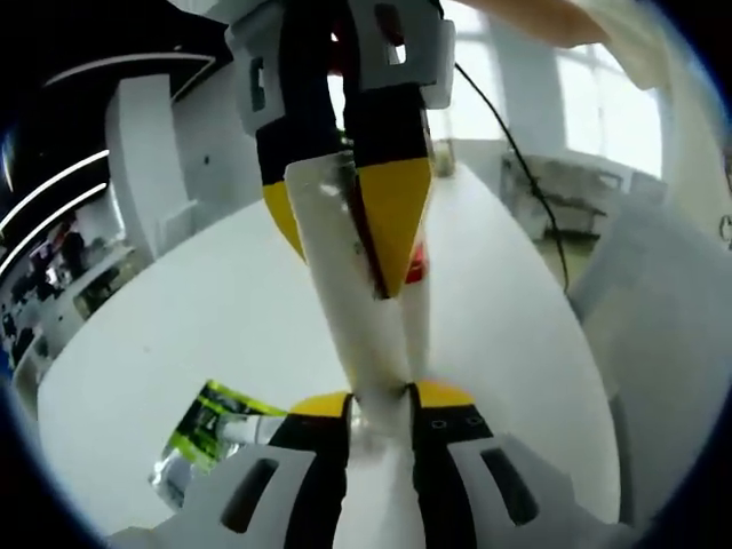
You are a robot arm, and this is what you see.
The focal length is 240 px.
Quick one: depth of the point at (499, 348), in cm? Leave out the unit. Answer: 21.7
Please tell me the depth of the point at (312, 173) as seen from the camera. I need it in cm. Leave out the unit. Answer: 6.3
Estimate how far the point at (469, 125) lies from the point at (206, 119) in the physical scene. I need it in cm. Leave out the unit. Answer: 317.5
Is the point at (206, 119) more than 130 centimeters from where the picture was taken? Answer: Yes.
